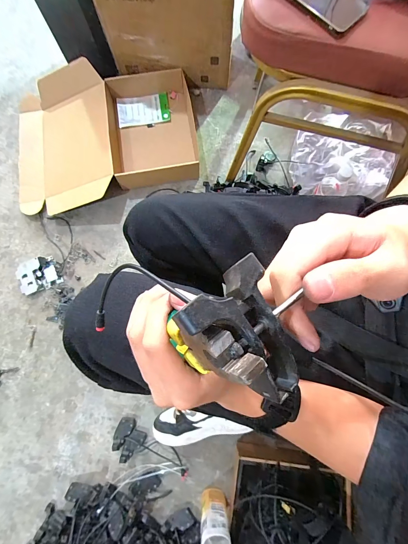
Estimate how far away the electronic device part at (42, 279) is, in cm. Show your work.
Edge pixels: (18, 282), (60, 266)
Real span ~ 13.4 cm
Apparent span = sqrt((60 - 18)**2 + (282 - 266)**2) = 45 px
Focal length ~ 270 px
Depth = focal length * real span / apparent span = 270 * 13.4 / 45 = 80.4 cm
